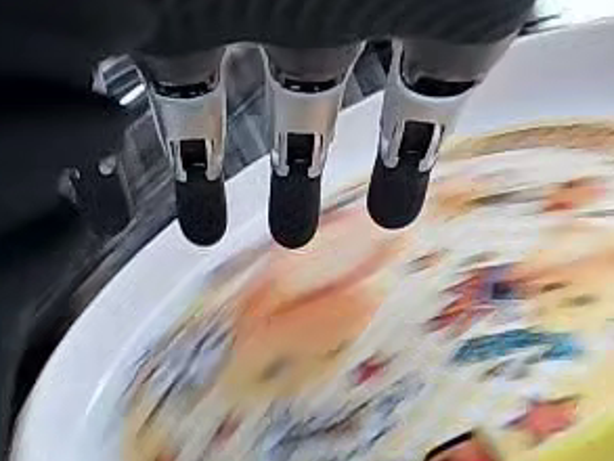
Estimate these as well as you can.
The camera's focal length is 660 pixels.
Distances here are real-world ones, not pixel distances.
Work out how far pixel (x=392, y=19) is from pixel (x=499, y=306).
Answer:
9 cm
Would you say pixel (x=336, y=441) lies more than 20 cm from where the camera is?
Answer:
No
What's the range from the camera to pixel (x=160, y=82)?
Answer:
12 cm
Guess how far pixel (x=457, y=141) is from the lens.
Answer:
24 cm
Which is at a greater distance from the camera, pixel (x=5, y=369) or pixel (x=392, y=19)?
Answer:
Pixel (x=392, y=19)
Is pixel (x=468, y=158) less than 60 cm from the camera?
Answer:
Yes
